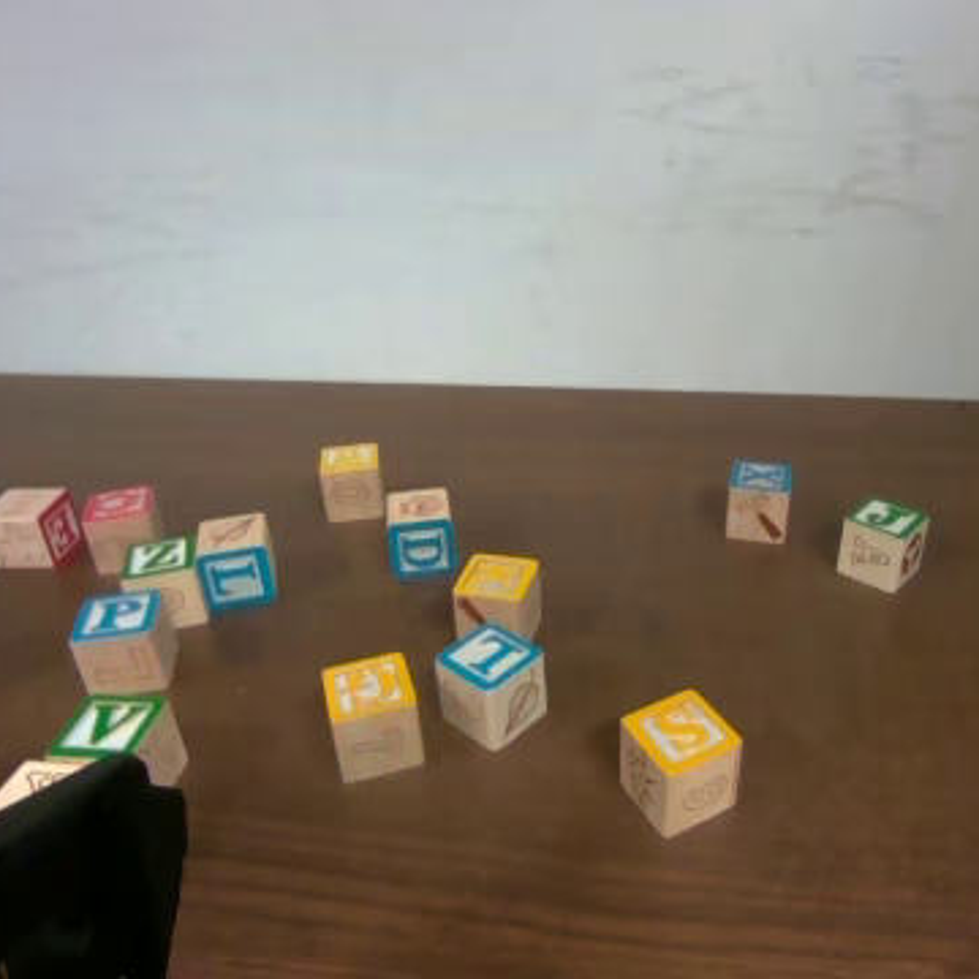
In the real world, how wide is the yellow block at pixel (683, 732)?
approx. 1 in
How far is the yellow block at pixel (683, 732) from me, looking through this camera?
approx. 12 in
